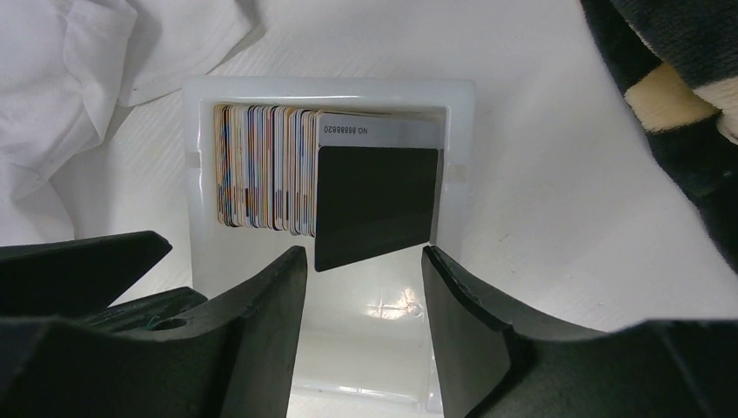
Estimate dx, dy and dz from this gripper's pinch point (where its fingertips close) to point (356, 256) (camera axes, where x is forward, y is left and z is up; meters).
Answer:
(0.022, 0.003, -0.004)

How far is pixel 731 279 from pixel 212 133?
28.0 cm

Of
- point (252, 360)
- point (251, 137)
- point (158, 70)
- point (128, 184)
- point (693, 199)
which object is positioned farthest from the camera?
point (128, 184)

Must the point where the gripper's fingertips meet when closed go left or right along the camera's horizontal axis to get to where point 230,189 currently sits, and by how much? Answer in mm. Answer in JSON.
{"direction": "left", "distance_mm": 59}

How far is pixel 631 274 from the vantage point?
215 mm

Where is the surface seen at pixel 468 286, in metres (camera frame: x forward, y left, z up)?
(0.099, -0.027, -0.020)

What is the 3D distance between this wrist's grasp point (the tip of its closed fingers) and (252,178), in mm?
59

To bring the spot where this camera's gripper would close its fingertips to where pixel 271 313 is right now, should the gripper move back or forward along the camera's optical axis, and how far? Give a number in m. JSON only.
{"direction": "back", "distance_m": 0.054}

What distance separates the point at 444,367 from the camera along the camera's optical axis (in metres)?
0.109

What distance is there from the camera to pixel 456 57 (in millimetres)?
207

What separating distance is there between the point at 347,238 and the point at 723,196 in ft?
0.619

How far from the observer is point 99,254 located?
162 millimetres

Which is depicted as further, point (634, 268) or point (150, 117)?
point (150, 117)

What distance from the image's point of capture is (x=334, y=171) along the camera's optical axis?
157mm

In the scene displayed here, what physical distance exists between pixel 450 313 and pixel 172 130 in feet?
0.724

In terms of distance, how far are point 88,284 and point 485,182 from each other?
0.204m

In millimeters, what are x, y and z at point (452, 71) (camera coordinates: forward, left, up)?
(209, -47, 77)

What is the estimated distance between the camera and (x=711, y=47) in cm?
13.0

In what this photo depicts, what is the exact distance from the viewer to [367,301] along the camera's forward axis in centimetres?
24.4

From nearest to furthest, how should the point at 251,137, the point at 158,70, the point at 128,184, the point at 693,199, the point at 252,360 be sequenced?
the point at 252,360 < the point at 251,137 < the point at 693,199 < the point at 158,70 < the point at 128,184

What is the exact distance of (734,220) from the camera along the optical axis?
7.50 inches

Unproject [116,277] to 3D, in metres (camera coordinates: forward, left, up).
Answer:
(0.171, 0.115, -0.031)

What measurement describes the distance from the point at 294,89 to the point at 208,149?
0.046 metres

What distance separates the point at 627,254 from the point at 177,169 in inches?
11.07

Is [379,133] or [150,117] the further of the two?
[150,117]

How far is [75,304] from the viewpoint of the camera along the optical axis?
16.3 centimetres

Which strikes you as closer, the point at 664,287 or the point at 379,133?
the point at 379,133
